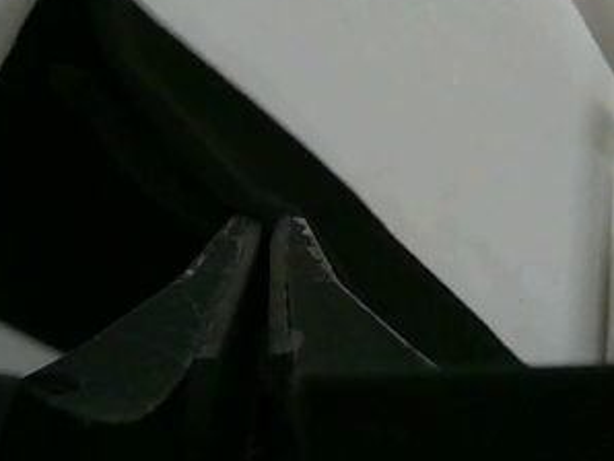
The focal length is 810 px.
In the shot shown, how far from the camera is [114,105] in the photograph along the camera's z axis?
10.66 inches

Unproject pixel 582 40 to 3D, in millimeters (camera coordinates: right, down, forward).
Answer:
(243, -169, 700)

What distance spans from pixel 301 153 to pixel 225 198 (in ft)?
0.306

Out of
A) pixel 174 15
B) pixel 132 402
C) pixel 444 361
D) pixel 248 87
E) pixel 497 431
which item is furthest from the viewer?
pixel 444 361

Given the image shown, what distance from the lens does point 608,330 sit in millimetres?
699

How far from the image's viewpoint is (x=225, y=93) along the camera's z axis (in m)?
0.327

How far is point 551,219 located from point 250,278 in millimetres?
534

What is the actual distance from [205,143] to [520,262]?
0.336m

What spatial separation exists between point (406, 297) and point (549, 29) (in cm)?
31.3

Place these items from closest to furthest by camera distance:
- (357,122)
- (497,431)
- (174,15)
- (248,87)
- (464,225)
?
1. (497,431)
2. (174,15)
3. (248,87)
4. (357,122)
5. (464,225)

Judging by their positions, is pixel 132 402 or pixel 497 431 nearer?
pixel 497 431

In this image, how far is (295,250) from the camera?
122mm

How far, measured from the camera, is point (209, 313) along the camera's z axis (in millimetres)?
97

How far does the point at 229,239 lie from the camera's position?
128mm

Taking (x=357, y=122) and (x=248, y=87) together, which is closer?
(x=248, y=87)

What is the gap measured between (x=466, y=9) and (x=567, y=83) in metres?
0.185

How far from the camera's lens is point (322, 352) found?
0.276 feet

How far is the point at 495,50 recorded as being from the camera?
553 mm

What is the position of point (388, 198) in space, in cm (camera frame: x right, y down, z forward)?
(4.4, -1.8, 43.4)

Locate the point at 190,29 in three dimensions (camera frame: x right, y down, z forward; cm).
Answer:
(-4.7, -8.2, 32.0)

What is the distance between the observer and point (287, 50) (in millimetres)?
369

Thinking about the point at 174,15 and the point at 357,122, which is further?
the point at 357,122

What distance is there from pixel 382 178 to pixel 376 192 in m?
0.011
